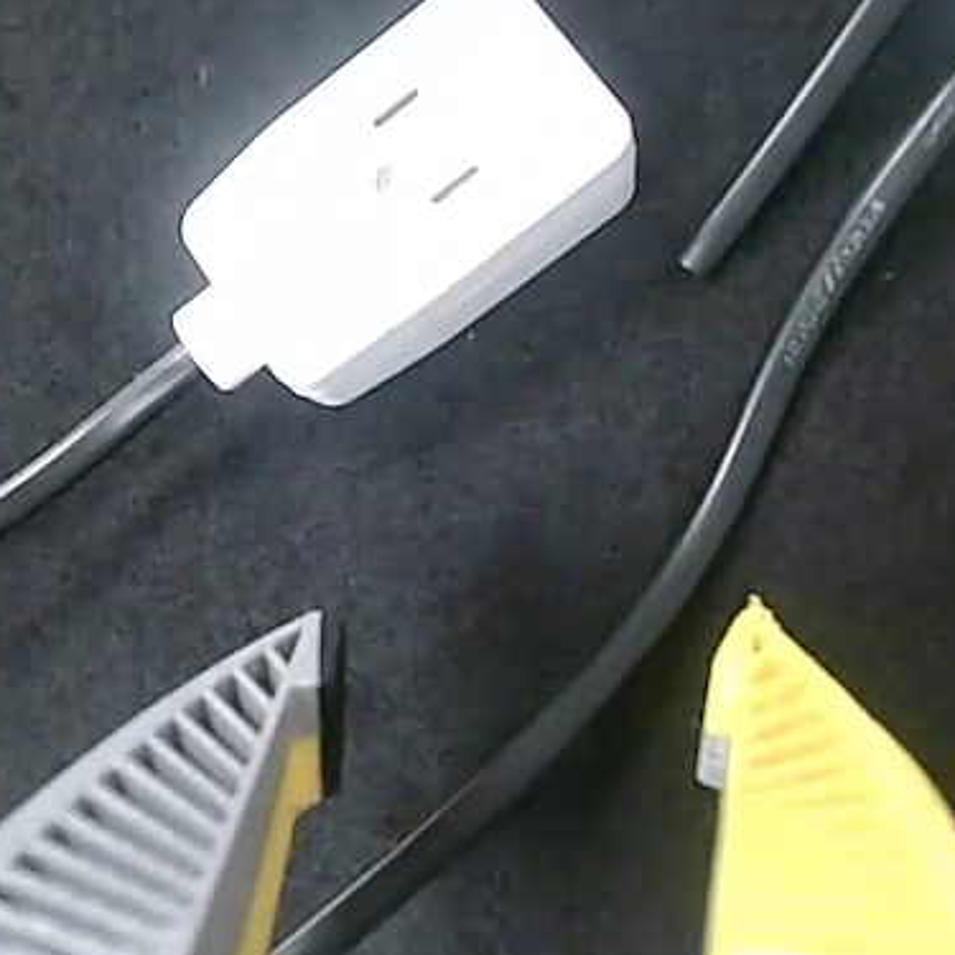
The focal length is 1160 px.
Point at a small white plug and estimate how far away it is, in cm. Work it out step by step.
Pixel: (464, 151)
Edge pixels: (200, 363), (582, 58)
Span in pixels = √((582 - 200)² + (363 - 58)²) = 489 px
Physical span ≈ 5.6 cm
Distance = focal length × physical span / span in pixels = 1160 × 5.6 / 489 = 13.3 cm
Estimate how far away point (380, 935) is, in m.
0.14
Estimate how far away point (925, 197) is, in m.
0.14
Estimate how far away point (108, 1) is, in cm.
16.9
